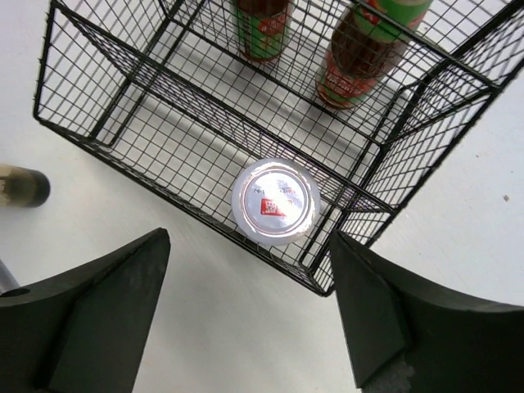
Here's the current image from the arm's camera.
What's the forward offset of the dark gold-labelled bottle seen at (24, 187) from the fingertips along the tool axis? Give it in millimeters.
127 millimeters.
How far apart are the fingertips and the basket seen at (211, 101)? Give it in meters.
0.102 meters.
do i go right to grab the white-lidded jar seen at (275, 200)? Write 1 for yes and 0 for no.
1
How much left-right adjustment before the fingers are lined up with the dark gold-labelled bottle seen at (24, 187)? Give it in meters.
Left by 0.232 meters.
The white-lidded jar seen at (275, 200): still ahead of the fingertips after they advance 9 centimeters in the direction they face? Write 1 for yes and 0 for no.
0
